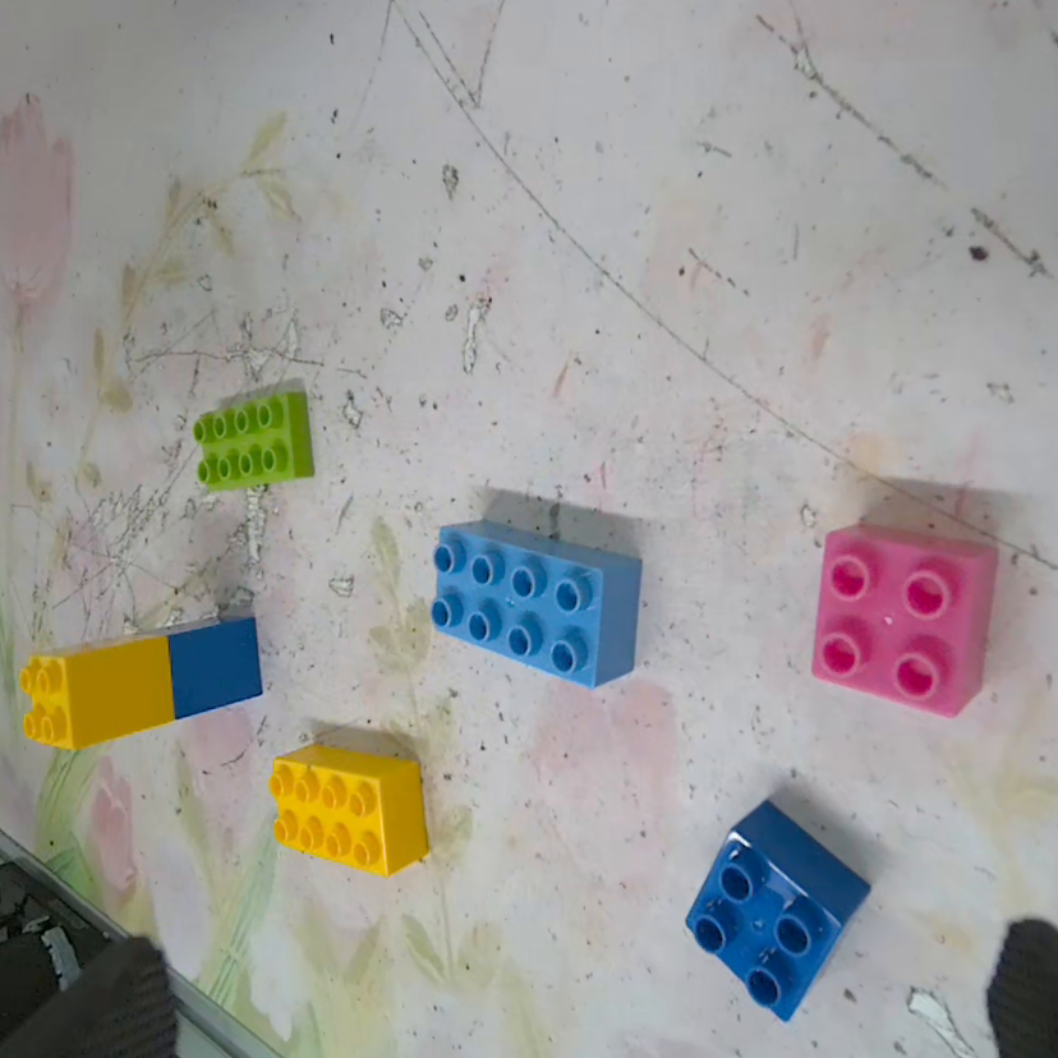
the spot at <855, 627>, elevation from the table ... 2 cm
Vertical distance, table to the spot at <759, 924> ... 2 cm
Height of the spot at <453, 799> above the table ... 0 cm
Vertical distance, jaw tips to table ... 13 cm
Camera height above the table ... 20 cm
